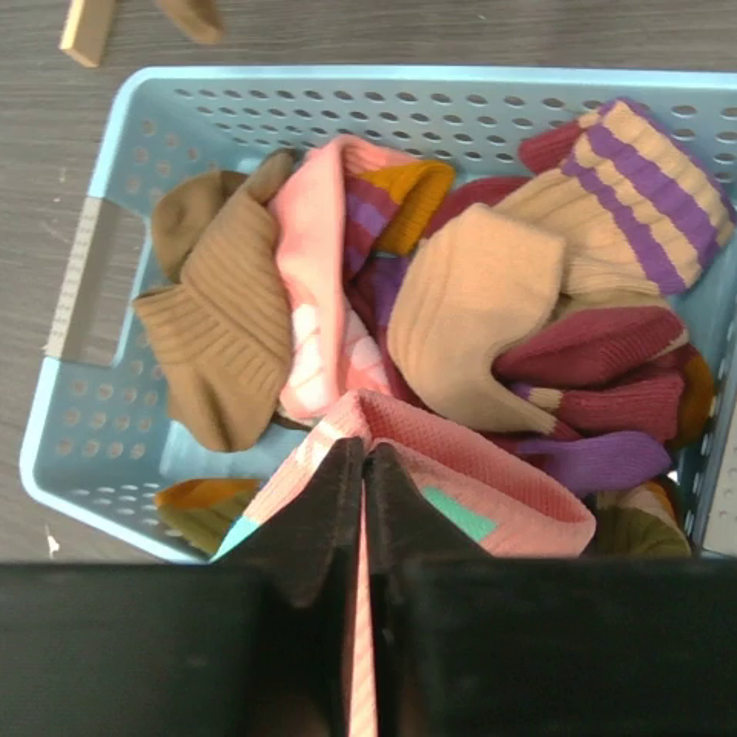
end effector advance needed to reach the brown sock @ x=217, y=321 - 13.8 cm
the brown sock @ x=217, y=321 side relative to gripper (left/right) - left
